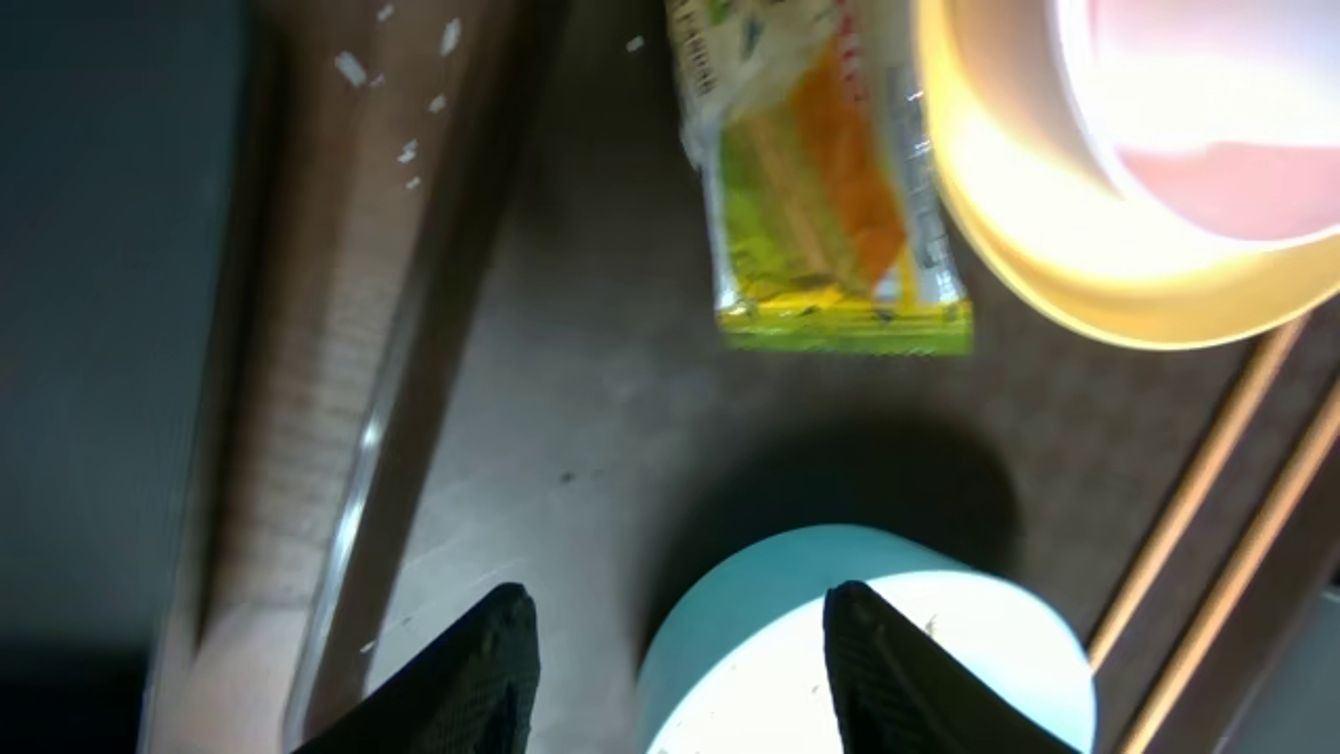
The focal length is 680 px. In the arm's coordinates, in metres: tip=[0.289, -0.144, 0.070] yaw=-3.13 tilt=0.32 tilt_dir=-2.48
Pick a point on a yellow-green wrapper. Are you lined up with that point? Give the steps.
Yellow-green wrapper: at (825, 179)
Spot straight below the gripper: (592, 436)
Offset right in the picture ≈ 0.048 m
Offset up in the picture ≈ 0.061 m
Picture right, in the arm's axes = (cos(yaw), sin(yaw)) = (cos(-3.13), sin(-3.13)) = (-1.000, -0.012)
Picture up, in the arm's axes = (-sin(yaw), cos(yaw)) = (0.012, -1.000)
Move = offset right × picture right + offset up × picture up = 0.048 × (-1.000, -0.012) + 0.061 × (0.012, -1.000) = (-0.047, -0.062) m
Target = tip + move = (0.289, -0.144) + (-0.047, -0.062) = (0.242, -0.206) m
Distance to move = √((-0.047)² + (-0.062)²) = 0.078 m
Lined up (within 0.02 m)? 0.078 ≥ 0.02, so no
